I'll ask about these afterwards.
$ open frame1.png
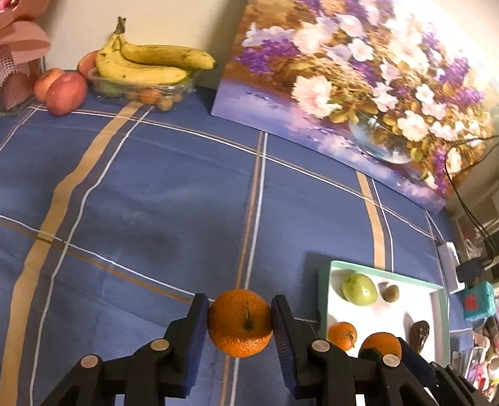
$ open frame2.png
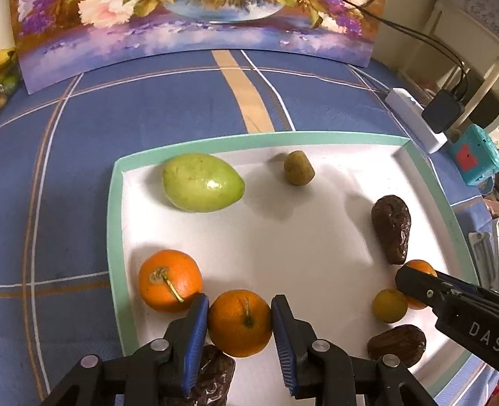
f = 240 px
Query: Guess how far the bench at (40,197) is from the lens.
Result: 144 mm.
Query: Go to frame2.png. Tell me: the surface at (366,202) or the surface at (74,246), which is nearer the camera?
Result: The surface at (74,246).
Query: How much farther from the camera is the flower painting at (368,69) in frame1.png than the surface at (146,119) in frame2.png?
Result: 113 mm.
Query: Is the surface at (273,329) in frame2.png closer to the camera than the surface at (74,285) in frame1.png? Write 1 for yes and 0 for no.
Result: 1
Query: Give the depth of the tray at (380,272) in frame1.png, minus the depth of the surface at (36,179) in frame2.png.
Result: 127 mm.
